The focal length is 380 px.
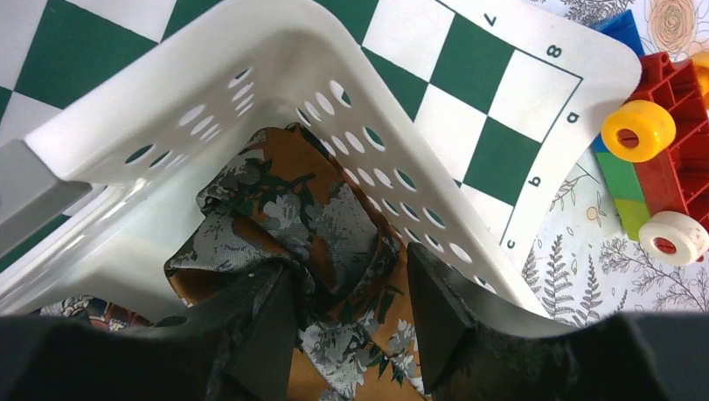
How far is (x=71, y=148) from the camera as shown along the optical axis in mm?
71

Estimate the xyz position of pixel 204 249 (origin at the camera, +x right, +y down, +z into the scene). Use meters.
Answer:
(-0.047, 0.015, 0.118)

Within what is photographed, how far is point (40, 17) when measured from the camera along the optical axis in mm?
133

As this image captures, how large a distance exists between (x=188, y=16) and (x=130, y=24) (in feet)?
0.068

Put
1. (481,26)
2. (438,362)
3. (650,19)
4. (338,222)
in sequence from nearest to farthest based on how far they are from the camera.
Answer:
1. (438,362)
2. (338,222)
3. (481,26)
4. (650,19)

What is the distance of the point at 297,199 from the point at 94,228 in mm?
68

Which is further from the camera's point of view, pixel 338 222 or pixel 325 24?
pixel 338 222

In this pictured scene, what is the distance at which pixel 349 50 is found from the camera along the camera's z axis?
0.085m

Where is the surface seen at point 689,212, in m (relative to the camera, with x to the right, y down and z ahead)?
(0.175, 0.006, 0.194)

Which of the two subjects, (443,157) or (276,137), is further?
(443,157)

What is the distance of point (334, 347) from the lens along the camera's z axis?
0.473 feet

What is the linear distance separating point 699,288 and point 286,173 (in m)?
0.312

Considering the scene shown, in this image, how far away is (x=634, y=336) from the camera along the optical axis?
32mm

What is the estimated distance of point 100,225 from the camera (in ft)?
0.423

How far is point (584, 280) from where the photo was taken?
0.753 feet

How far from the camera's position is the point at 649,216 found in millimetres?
207

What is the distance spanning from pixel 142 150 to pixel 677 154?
0.807ft

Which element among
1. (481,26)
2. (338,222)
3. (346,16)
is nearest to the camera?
(338,222)

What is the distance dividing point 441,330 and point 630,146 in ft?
0.501

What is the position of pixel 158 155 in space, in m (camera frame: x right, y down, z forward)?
(-0.054, -0.012, 0.104)

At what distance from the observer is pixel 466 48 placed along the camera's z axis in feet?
0.610

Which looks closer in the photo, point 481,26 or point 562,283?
point 481,26
